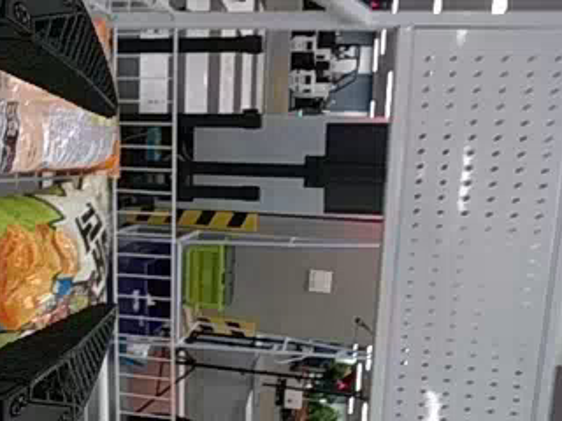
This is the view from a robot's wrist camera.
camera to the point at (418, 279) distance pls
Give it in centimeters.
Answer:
about 42.5 centimeters
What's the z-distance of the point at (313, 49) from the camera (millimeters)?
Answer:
about 8500 millimeters
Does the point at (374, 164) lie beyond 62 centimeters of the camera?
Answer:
yes
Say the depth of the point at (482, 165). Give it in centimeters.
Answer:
about 40.2 centimeters
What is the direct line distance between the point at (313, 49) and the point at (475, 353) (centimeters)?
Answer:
about 891.4 centimeters
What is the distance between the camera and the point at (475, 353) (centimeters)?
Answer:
about 43.2 centimeters
